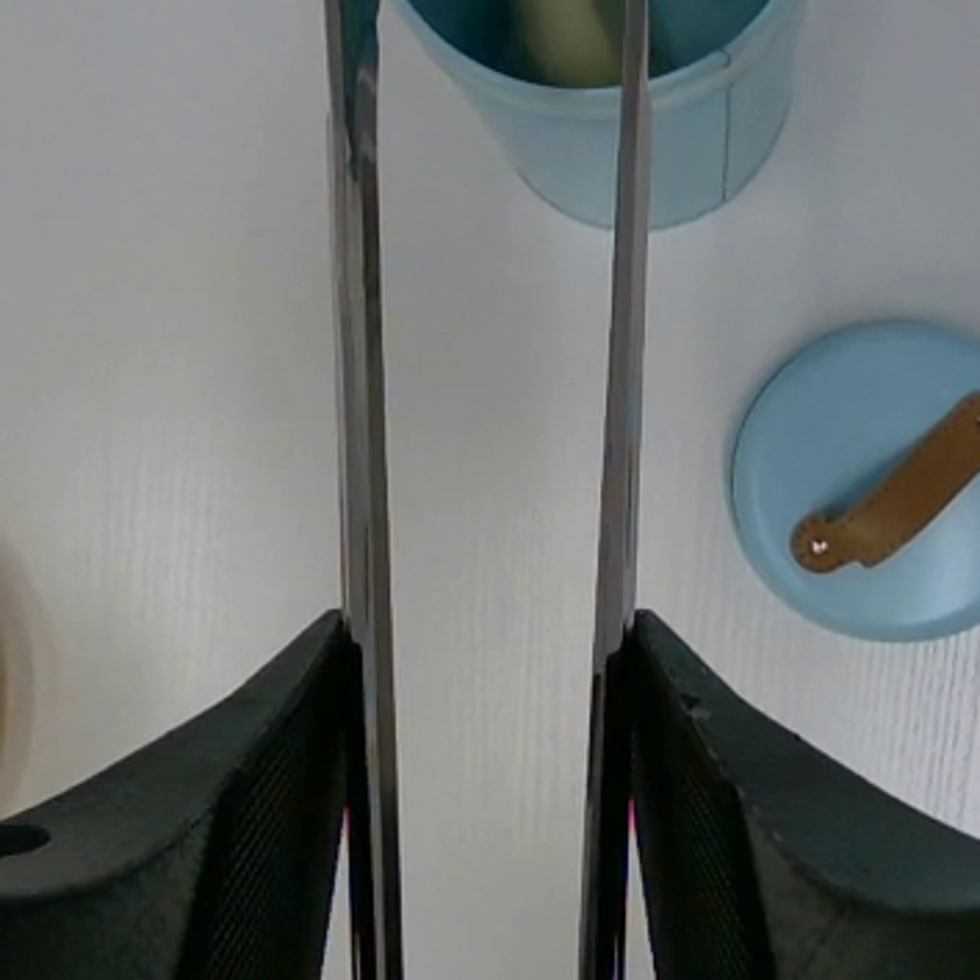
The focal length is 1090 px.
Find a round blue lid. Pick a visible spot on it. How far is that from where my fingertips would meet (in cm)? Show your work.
Where the fingertips would meet: pixel (484, 622), depth: about 14.9 cm
Round blue lid: pixel (834, 430), depth: about 35.9 cm
Ahead = object depth - fingertip depth = 35.9 - 14.9 = 21.0 cm
Right of the fingertips: about 11.1 cm
Down from the fingertips: about -3.5 cm
Total distance = sqrt(ahead^2 + right^2 + down^2) = sqrt(21.0^2 + 11.1^2 + (-3.5)^2) = 24.0 cm
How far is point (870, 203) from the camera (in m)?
0.38
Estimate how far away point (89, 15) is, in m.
0.42
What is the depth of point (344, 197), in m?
0.41
